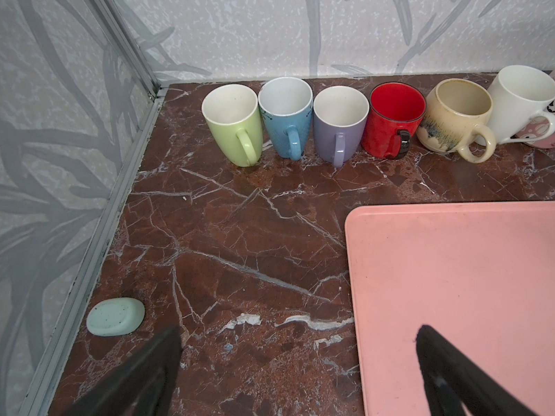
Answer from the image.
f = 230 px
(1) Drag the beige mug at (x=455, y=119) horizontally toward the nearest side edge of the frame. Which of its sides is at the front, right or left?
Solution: right
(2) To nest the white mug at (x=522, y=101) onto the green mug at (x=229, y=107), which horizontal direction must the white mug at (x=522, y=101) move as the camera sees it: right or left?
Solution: left
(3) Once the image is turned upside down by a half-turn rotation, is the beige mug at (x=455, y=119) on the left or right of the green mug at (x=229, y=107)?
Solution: left
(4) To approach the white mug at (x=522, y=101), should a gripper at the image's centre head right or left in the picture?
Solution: right
